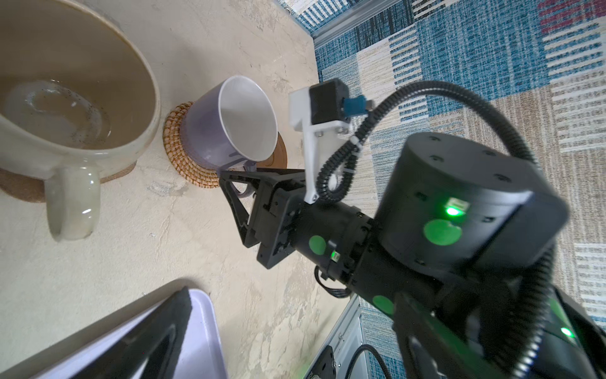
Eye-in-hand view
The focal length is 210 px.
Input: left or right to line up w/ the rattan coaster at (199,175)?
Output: Left, judging by the image.
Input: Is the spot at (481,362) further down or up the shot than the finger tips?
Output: The spot at (481,362) is further down in the shot.
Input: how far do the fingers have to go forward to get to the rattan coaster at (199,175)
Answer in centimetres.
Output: About 18.6 centimetres along the axis.
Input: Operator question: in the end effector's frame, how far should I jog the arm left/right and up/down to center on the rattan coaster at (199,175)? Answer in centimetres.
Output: Move 11.4 centimetres to the left and 2.6 centimetres down.
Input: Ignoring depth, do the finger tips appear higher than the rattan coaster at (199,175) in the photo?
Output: No.
